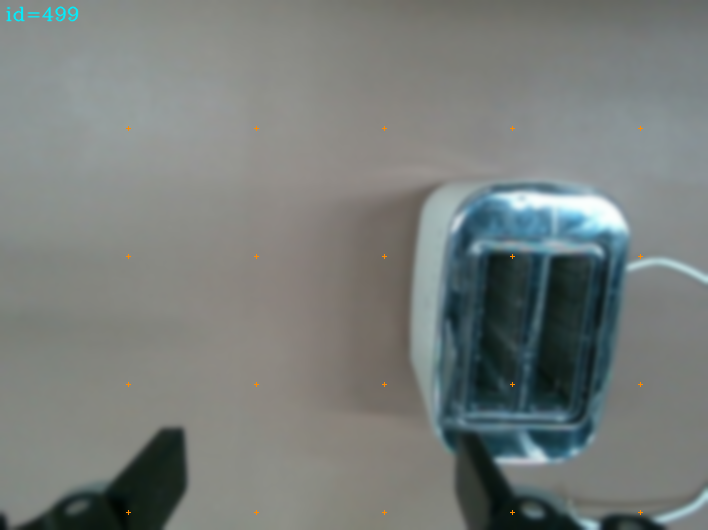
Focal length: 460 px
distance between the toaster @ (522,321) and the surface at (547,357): 9.0 centimeters.
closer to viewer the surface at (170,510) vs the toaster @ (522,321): The surface at (170,510).
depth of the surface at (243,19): 50.4 centimeters.
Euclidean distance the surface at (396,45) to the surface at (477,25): 9.1 centimeters.
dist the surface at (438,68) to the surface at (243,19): 22.0 centimeters.
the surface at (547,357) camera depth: 45.0 centimeters.
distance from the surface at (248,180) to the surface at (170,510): 44.1 centimeters.
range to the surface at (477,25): 50.7 centimeters.
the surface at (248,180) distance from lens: 53.6 centimeters.
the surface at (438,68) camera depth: 51.5 centimeters.
